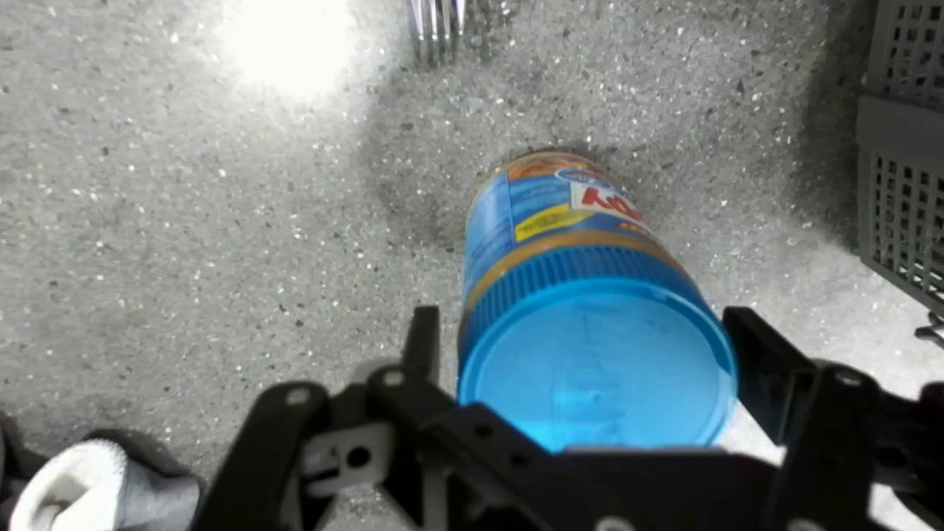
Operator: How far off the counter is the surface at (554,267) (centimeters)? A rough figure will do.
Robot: 11 centimeters
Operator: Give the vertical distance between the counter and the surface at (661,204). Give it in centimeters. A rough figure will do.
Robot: 0 centimeters
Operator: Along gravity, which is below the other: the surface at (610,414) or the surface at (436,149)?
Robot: the surface at (436,149)
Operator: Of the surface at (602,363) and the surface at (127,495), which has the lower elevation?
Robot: the surface at (127,495)
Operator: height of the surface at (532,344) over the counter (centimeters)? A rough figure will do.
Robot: 12 centimeters
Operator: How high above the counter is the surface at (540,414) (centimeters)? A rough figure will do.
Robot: 12 centimeters
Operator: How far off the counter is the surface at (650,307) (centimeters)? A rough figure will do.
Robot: 12 centimeters
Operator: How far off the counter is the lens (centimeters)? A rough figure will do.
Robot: 23 centimeters
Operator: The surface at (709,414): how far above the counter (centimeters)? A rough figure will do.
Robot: 12 centimeters
